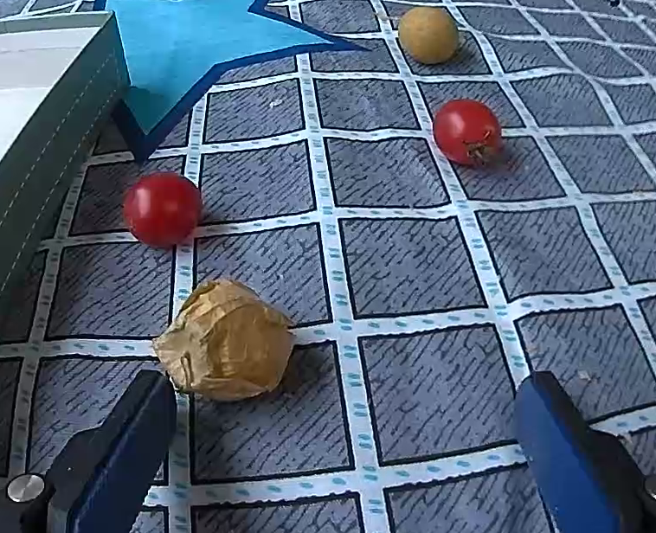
Point (65, 176) sits deeper in the scene than point (90, 287), by 2.2 cm.
Point (269, 70) sits deeper in the scene than point (325, 279), by 6.5 cm.
Point (223, 194) sits deeper in the scene than point (530, 466), by 6.5 cm.
The picture puts point (29, 22) at a depth of 18.3 cm.
distance from point (65, 176) to point (29, 22) is roughly 8.4 cm
The vector from point (223, 194) to point (530, 466) has a length of 11.9 cm.
The vector from point (269, 70) to point (90, 287) has a length of 11.9 cm.
